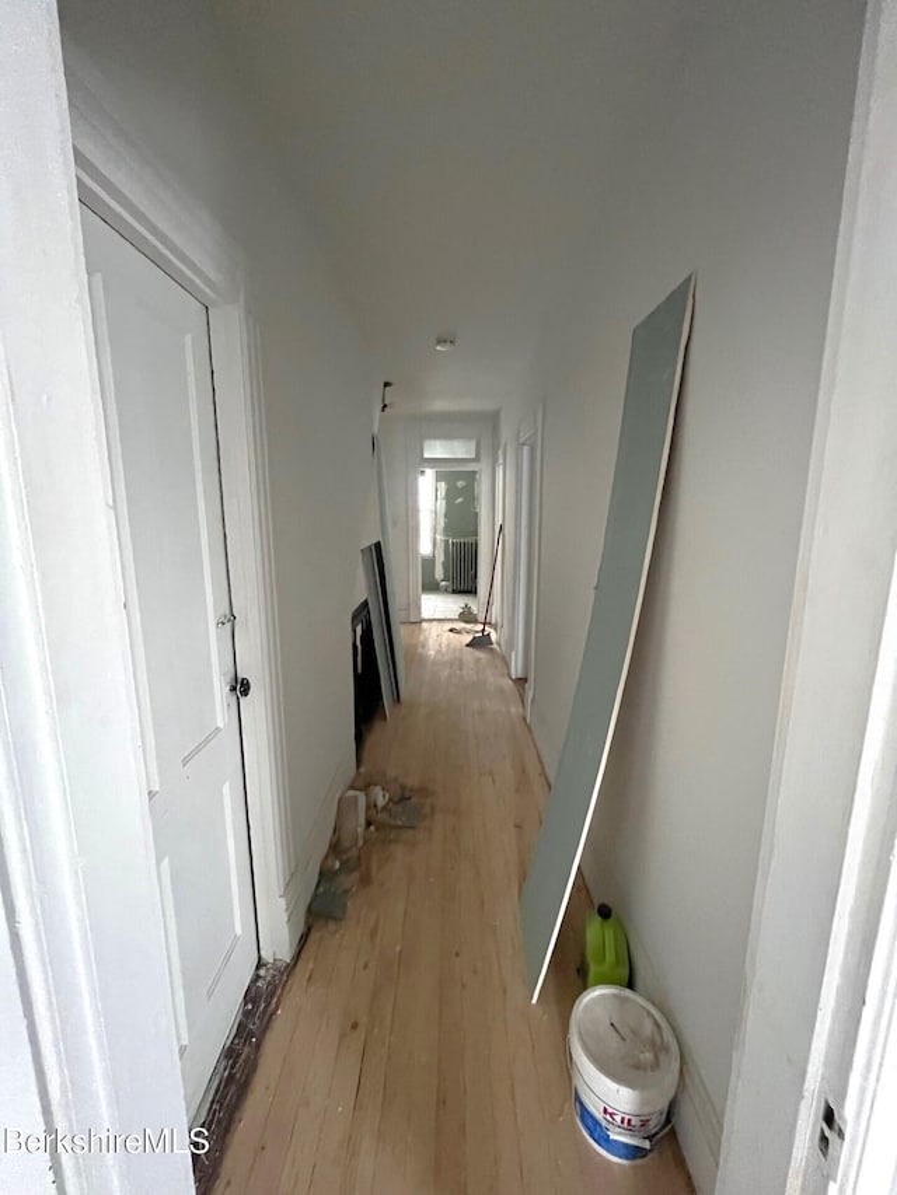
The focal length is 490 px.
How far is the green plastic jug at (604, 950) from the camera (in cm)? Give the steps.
Endpoints: (604, 902), (605, 986)
True size ~ 26.4 cm
Size in the image = sqrt((605 - 604)**2 + (986 - 902)**2) = 84 px
Depth = focal length * true size / size in the image = 490 * 26.4 / 84 = 154.0 cm
